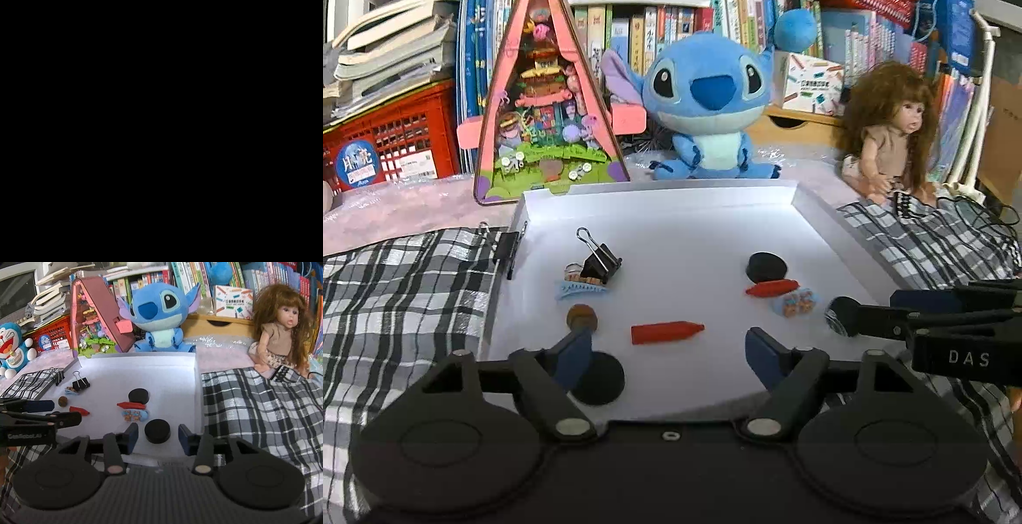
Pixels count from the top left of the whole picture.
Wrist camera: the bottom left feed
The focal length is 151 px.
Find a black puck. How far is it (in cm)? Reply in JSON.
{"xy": [158, 430], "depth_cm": 18.5}
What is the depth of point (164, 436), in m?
0.18
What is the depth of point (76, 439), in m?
0.08
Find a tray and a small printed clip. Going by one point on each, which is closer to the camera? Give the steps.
Tray: pixel (141, 362), depth ≈ 32.4 cm
Small printed clip: pixel (134, 415), depth ≈ 20.8 cm
Compare the depths: 20.8 < 32.4
Answer: small printed clip
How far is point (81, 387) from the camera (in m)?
0.27
